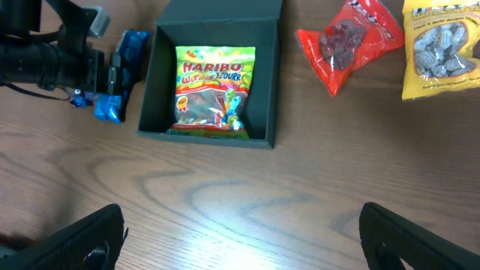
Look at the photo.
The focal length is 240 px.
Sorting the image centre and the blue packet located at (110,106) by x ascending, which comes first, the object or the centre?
the object
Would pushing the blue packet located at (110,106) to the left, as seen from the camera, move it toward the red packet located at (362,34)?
no
